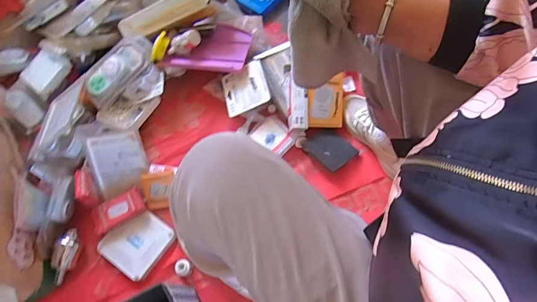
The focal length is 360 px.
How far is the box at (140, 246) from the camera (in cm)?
78.6
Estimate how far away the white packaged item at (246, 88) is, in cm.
86.9
